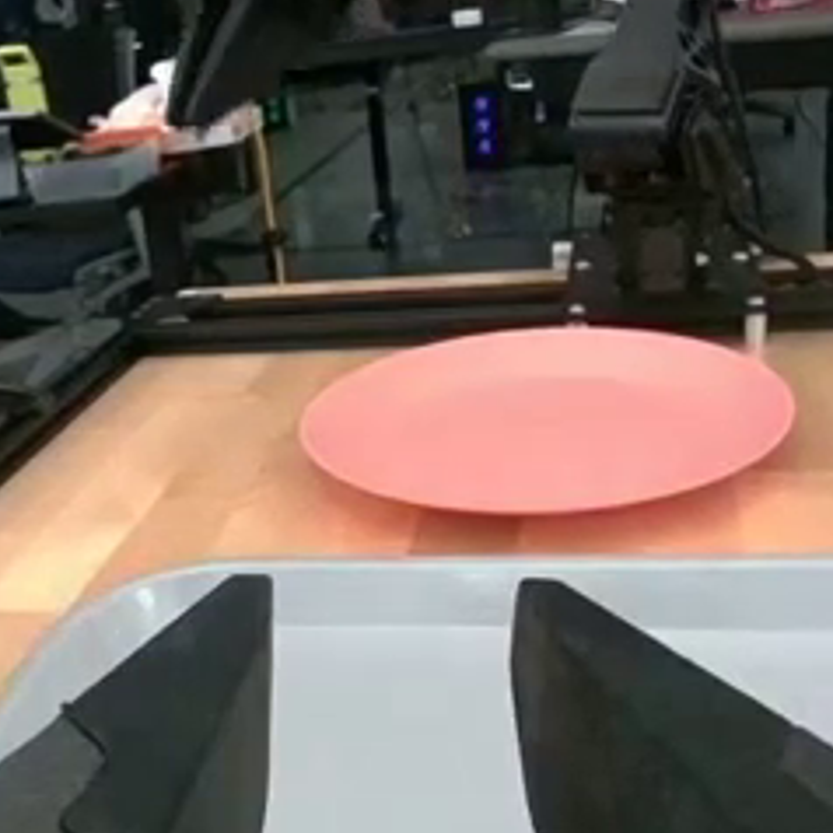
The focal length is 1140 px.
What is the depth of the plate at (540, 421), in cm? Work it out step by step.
Real size ~ 25.1 cm
Edge pixels: (302, 421), (789, 421)
Size in the image = 789 - 302 = 487 px
Distance from the camera = focal length * real size / size in the image = 1140 * 25.1 / 487 = 58.8 cm
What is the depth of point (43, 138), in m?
2.312
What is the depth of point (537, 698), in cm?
9.9
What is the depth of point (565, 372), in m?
0.691
